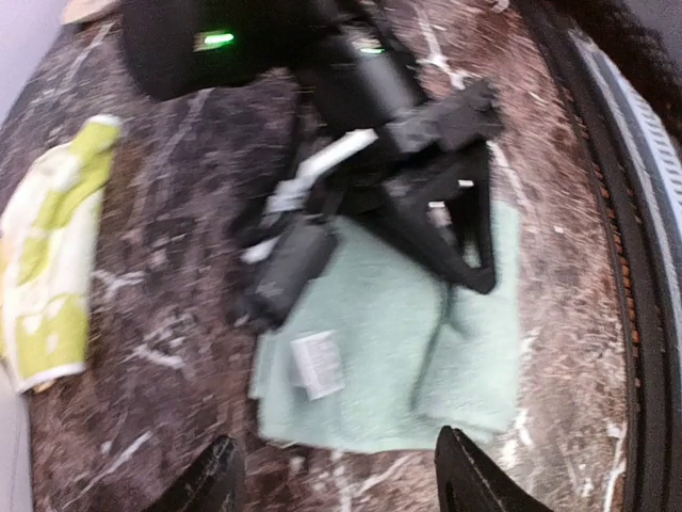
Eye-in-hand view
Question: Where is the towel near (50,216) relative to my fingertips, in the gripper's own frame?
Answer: Left by 0.228 m / up by 0.023 m / forward by 0.161 m.

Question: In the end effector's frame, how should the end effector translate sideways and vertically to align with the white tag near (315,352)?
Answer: Left by 0.011 m / down by 0.035 m.

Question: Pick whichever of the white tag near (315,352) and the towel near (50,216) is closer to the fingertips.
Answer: The white tag.

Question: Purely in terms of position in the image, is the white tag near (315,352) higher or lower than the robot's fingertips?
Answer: Higher.

